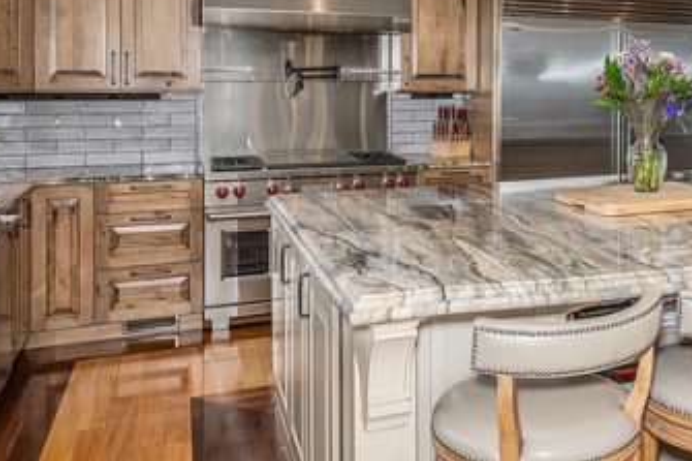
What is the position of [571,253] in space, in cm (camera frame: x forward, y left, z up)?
(205, -58, -6)

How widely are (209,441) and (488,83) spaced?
2667mm

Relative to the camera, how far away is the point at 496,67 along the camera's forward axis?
15.7 feet

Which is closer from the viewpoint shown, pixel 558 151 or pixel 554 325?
pixel 554 325

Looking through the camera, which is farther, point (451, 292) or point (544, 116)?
point (544, 116)

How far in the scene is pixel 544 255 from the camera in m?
2.03

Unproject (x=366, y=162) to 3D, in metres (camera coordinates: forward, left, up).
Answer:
(4.85, -0.13, 0.41)

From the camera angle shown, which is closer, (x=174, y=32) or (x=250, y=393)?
(x=250, y=393)

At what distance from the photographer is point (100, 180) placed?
4410mm

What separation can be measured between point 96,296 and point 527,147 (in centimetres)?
252

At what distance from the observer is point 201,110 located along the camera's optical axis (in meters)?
5.03

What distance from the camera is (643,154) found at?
2721 millimetres

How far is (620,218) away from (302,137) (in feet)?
9.57

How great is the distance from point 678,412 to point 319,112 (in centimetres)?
361

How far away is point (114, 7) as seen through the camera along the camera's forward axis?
178 inches

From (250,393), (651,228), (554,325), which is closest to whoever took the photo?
(554,325)

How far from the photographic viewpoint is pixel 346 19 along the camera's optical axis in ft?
15.3

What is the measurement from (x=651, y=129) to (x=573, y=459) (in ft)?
4.38

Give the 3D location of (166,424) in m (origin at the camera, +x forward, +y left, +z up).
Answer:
(3.56, 0.68, -0.75)

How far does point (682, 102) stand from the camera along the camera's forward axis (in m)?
2.59

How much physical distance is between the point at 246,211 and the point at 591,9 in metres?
2.42

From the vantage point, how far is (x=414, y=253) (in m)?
2.08

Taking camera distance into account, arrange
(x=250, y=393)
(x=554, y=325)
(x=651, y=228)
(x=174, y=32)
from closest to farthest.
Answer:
(x=554, y=325) < (x=651, y=228) < (x=250, y=393) < (x=174, y=32)
